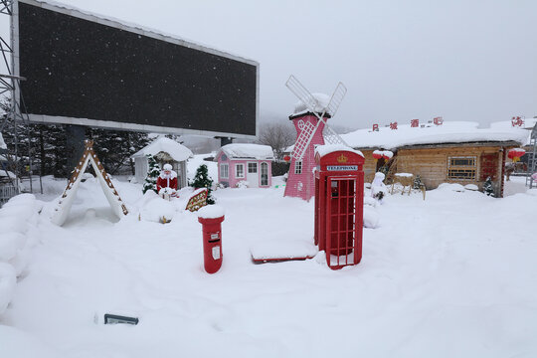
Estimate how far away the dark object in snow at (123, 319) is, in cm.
255.5
